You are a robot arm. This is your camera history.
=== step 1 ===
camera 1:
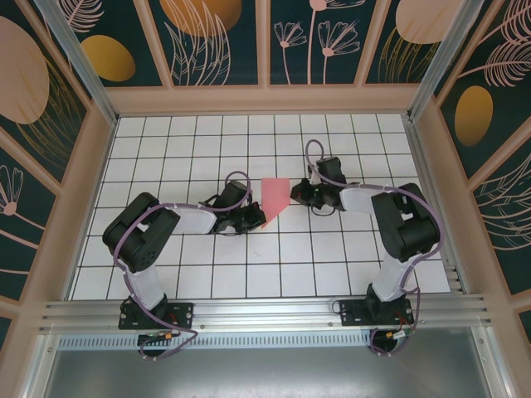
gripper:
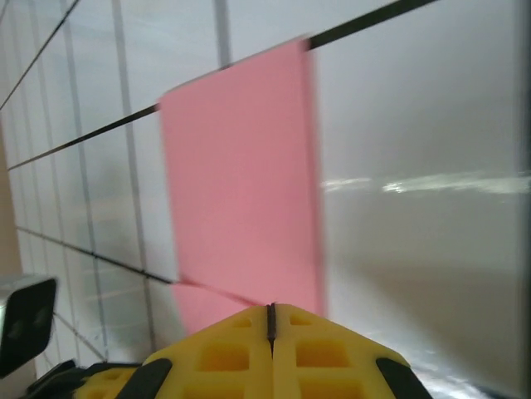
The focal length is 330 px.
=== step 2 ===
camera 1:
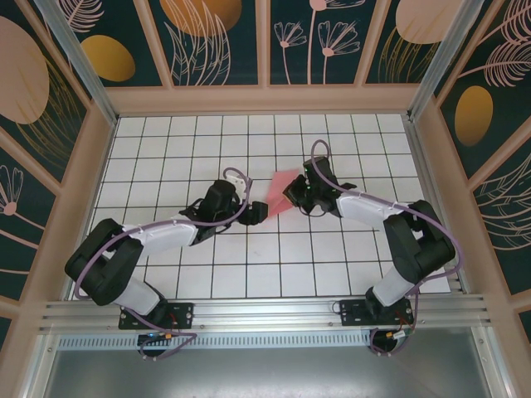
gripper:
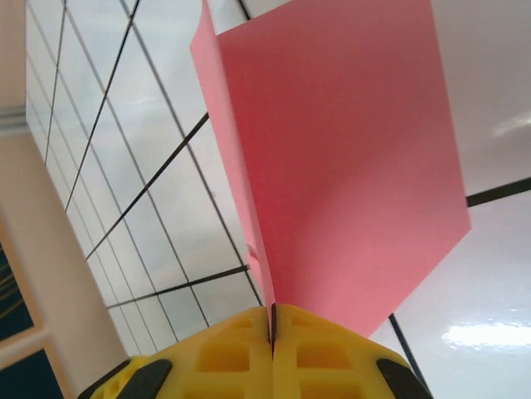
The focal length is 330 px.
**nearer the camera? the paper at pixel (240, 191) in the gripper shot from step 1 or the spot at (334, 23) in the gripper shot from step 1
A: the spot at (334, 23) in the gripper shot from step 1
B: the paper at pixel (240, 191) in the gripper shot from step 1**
A

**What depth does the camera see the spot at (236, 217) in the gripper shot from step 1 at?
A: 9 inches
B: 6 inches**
B

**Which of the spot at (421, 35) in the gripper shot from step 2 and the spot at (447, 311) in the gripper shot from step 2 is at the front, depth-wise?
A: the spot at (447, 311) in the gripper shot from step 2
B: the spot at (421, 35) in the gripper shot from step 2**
B

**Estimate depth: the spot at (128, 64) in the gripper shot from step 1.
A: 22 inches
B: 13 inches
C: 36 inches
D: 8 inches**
D

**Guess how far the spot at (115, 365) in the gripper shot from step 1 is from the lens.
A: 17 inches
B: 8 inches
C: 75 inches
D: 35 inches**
B

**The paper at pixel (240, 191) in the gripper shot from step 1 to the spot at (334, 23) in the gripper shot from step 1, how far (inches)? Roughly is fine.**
3 inches.

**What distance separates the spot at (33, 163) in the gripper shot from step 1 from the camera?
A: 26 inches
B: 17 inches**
B

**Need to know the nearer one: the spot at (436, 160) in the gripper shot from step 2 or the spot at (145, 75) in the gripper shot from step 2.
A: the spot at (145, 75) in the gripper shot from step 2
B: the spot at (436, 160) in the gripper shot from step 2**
B

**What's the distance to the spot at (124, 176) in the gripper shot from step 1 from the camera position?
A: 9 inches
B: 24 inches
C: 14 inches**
A

